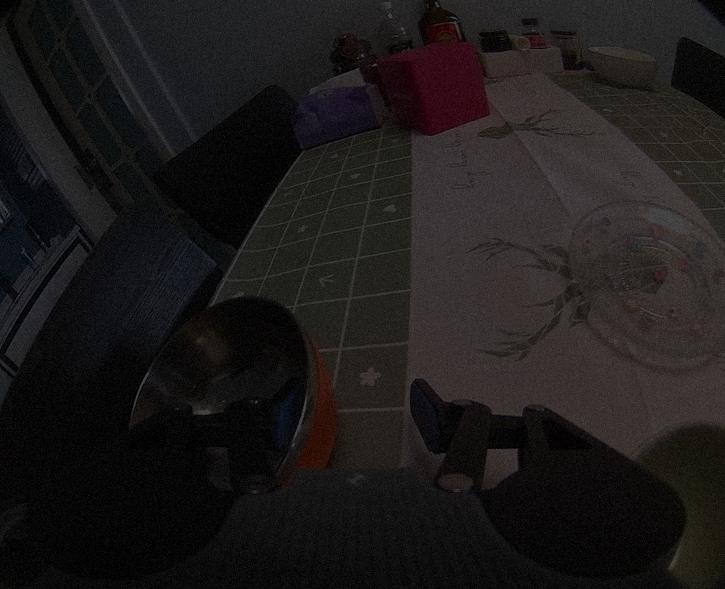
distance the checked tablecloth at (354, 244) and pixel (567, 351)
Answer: 20cm
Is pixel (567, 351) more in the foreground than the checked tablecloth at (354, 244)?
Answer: yes
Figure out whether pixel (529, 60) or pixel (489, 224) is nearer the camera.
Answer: pixel (489, 224)
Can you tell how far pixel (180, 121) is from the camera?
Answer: 82cm
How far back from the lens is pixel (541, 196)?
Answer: 26cm
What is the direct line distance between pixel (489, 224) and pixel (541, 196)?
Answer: 6cm
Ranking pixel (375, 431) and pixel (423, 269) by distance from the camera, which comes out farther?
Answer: pixel (423, 269)
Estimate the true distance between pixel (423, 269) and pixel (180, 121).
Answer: 97cm
